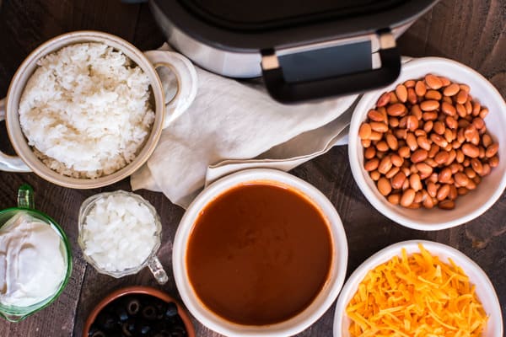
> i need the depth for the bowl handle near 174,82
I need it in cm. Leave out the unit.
86.8
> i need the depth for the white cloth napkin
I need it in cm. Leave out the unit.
87.9
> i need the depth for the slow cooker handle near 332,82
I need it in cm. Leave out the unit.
73.2
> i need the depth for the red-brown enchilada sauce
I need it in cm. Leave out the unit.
88.0
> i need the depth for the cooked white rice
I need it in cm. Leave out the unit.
81.2
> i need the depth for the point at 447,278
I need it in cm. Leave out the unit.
89.0
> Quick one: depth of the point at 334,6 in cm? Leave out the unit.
75.1
